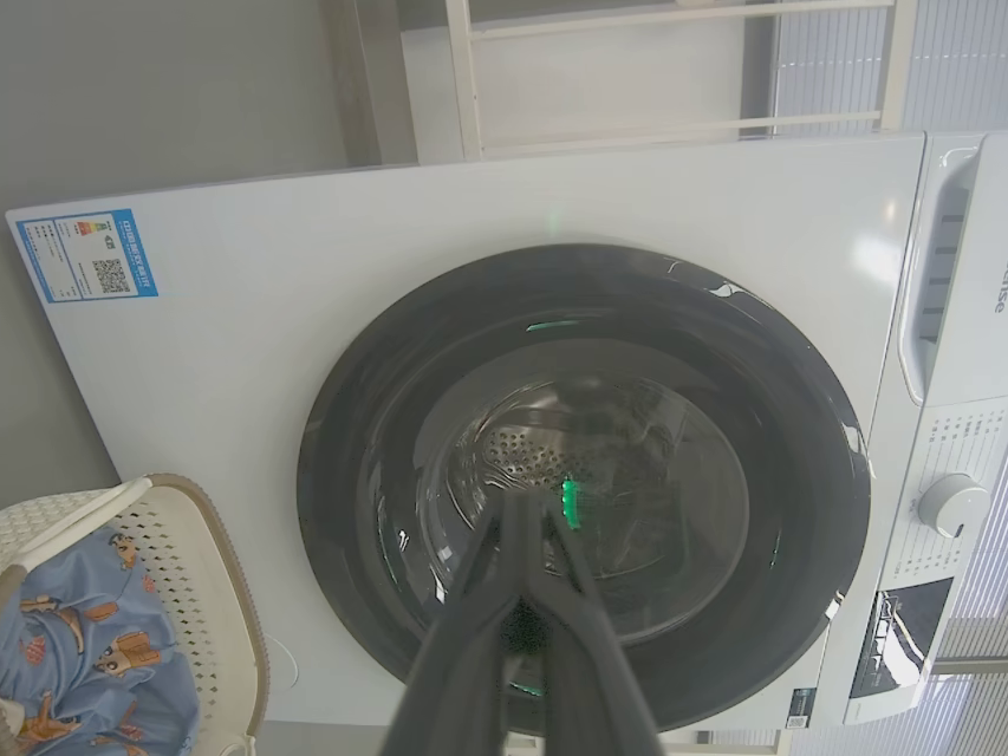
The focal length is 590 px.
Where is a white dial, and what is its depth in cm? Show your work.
Location: (953, 504)
Endpoints: (938, 531), (971, 478)
Size in the image = √((971 − 938)² + (531 − 478)²) = 62 px
True size ≈ 5.0 cm
Depth = focal length × true size / size in the image = 590 × 5.0 / 62 = 47.6 cm
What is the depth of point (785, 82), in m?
0.985
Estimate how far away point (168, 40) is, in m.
0.638
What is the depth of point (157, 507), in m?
0.478
